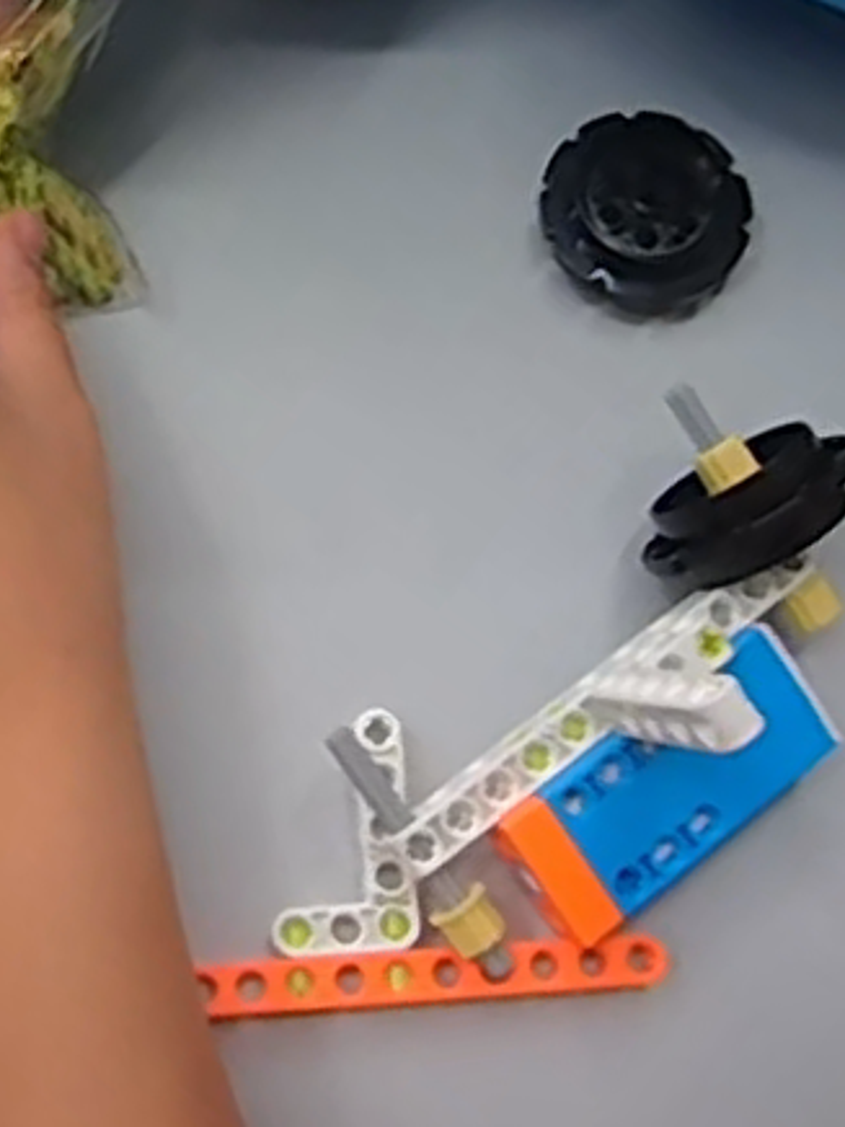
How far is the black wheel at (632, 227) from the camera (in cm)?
34.8
